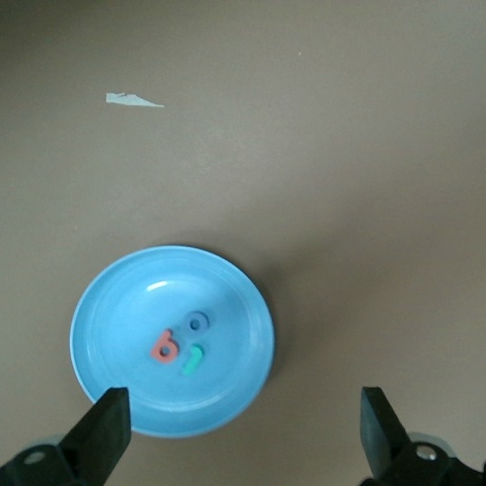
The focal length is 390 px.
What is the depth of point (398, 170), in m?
0.41
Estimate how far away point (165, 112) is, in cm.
38.3
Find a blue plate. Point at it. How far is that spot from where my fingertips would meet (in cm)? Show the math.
Where the fingertips would meet: pixel (246, 395), depth ~ 16.4 cm
Blue plate: pixel (172, 324), depth ~ 40.4 cm
Forward = object depth - fingertip depth = 40.4 - 16.4 = 24.0 cm
Right of the fingertips ~ -9.1 cm
Down from the fingertips ~ 1.7 cm
Distance = sqrt(forward**2 + right**2 + down**2) = sqrt(24.0**2 + (-9.1)**2 + 1.7**2) = 25.7 cm
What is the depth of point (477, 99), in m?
0.41
